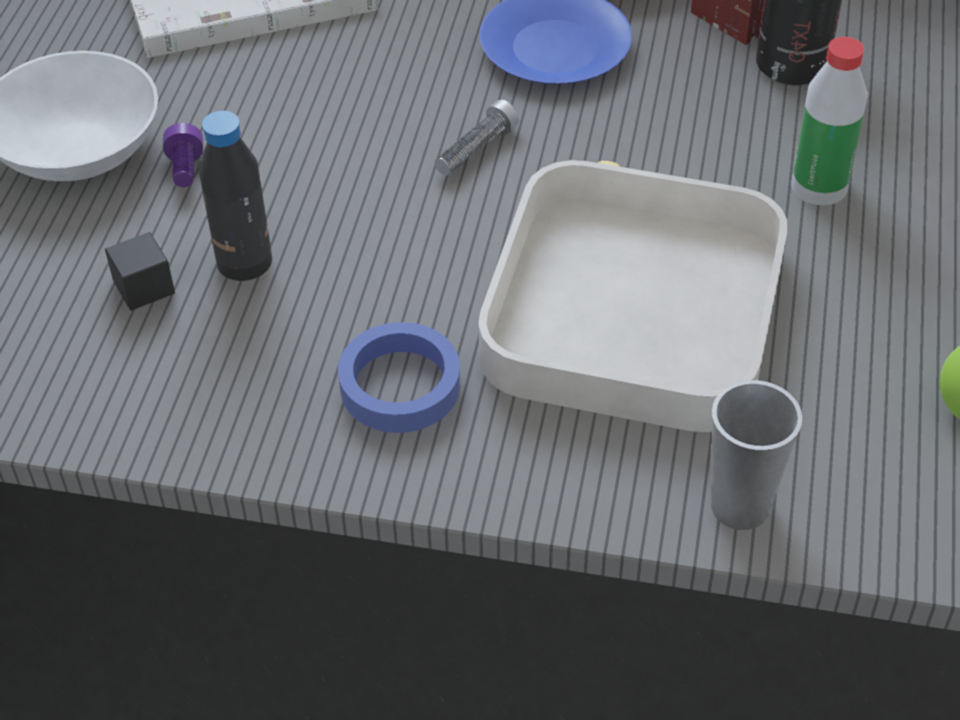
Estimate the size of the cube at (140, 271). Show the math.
Real size ≈ 5.7 cm
Edges: (128, 240), (152, 301)
Size in pixels = sqrt((152 - 128)^2 + (301 - 240)^2) = 66 px
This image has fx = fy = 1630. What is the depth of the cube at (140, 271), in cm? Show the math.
Depth = focal length * real size / size in pixels = 1630 * 5.7 / 66 = 140.8 cm
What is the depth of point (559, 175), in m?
1.481
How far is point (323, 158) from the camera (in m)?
1.552
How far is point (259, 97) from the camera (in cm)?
161.3
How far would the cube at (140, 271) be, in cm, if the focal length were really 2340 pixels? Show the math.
Depth = focal length * real size / size in pixels = 2340 * 5.7 / 66 = 202.1 cm
